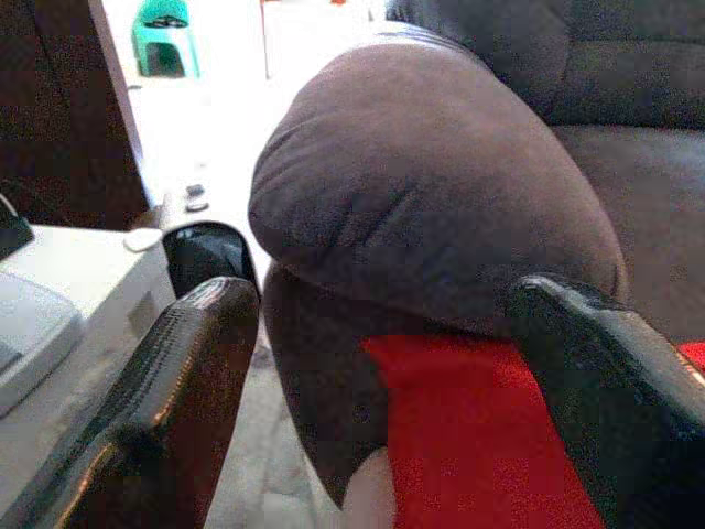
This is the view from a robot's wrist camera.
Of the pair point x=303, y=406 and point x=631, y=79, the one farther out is point x=631, y=79.
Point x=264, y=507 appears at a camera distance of 64.8 cm.
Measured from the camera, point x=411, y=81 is 31.9 cm away.
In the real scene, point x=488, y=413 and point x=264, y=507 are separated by 50.8 cm, point to point.
